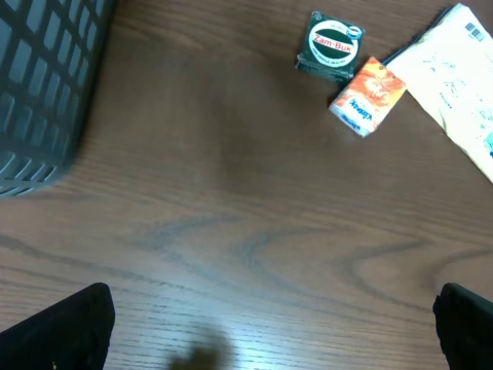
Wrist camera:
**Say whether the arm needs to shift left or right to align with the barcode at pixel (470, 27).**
right

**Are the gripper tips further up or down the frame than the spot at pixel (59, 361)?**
up

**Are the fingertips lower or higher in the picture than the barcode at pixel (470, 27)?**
lower

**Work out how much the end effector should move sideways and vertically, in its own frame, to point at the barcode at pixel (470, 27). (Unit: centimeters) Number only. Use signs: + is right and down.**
(22.5, -6.9)

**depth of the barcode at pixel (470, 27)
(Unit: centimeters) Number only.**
37.3

